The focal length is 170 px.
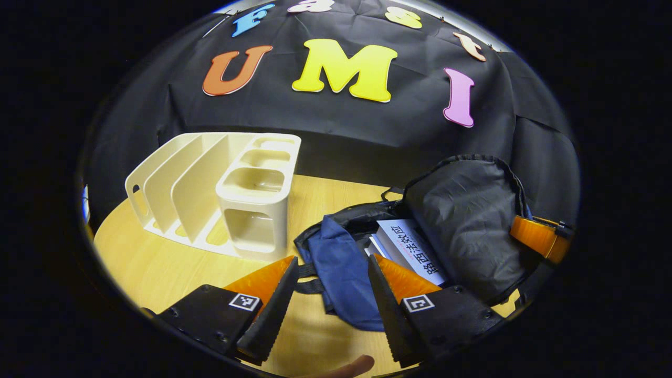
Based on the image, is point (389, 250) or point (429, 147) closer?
point (389, 250)

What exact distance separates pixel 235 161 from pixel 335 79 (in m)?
0.47

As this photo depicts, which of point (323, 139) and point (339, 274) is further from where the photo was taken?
point (323, 139)

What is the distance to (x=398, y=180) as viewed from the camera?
2.059 ft

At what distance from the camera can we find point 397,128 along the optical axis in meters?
0.53

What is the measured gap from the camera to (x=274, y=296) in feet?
0.25

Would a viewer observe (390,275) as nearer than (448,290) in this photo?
No

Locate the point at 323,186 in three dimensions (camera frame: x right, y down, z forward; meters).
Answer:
(-0.042, -0.019, 0.565)

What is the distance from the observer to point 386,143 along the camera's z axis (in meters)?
0.55

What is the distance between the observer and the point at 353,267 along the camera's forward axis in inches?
9.39

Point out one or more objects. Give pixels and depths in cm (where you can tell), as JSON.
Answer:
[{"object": "worktop", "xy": [158, 262]}, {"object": "empty shelf", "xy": [221, 191], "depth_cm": 18.5}, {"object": "bag", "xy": [340, 262], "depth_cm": 24.4}]

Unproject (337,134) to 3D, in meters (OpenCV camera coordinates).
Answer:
(0.008, -0.222, 0.546)

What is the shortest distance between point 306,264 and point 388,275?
0.567ft

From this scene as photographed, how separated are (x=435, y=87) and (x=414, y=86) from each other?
0.307ft

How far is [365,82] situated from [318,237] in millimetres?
567

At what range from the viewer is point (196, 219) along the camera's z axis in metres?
0.24

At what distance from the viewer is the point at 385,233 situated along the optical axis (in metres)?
0.27

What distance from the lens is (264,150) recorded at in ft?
0.94
